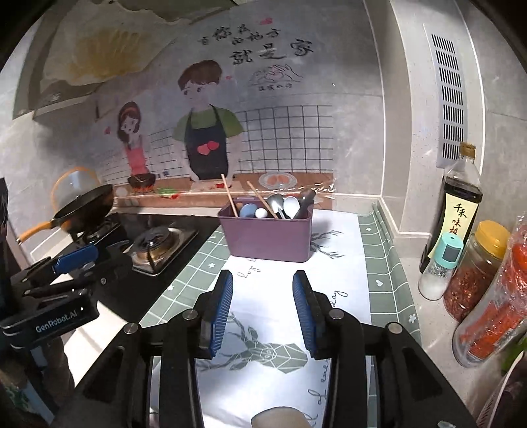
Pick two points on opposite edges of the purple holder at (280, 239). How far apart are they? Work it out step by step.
Actual size ≈ 17.9 cm
Edges: (223, 231), (310, 234)
Size in the image = √((310 - 223)² + (234 - 231)²) = 87 px
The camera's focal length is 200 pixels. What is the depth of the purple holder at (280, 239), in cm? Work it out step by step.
Distance = focal length × actual size / size in the image = 200 × 17.9 / 87 = 41.1 cm
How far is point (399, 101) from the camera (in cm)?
28.9
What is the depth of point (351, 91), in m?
0.406
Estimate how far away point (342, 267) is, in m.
0.378
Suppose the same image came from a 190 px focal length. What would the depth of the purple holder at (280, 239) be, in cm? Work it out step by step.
Distance = focal length × actual size / size in the image = 190 × 17.9 / 87 = 39.1 cm
